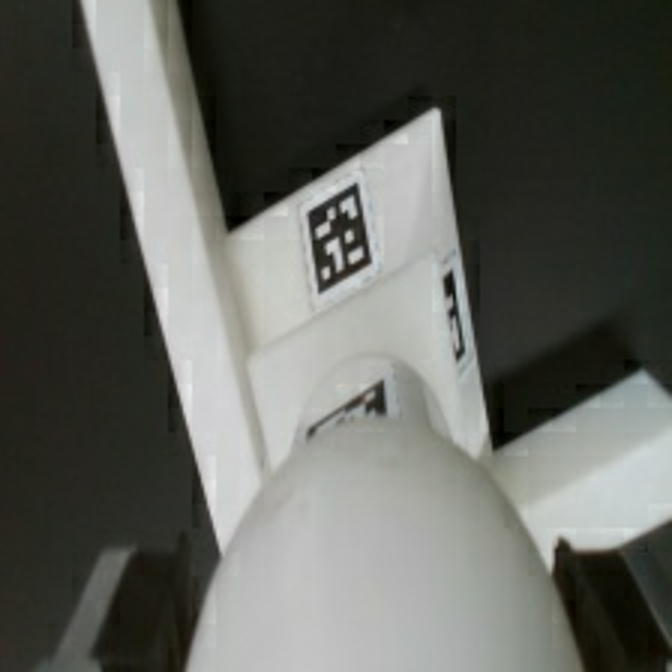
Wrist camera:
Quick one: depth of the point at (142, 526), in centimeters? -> 20.9 cm.
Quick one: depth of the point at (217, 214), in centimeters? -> 18.0 cm.
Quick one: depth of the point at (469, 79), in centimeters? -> 18.0 cm.
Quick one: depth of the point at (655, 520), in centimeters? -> 17.4 cm.
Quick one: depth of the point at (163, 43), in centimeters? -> 15.5 cm.
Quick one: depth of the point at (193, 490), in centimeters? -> 20.7 cm.
